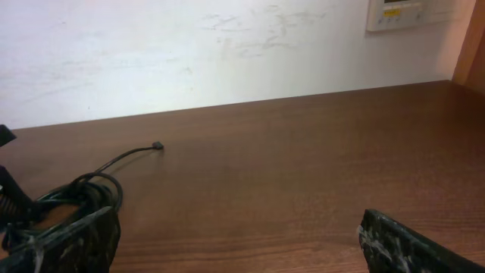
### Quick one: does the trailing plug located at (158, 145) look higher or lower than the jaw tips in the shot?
higher

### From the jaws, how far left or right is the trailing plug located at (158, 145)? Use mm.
160 millimeters left

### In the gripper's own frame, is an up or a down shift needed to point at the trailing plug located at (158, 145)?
down

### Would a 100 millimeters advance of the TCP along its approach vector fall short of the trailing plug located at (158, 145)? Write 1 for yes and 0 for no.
1

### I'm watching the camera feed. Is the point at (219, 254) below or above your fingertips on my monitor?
below

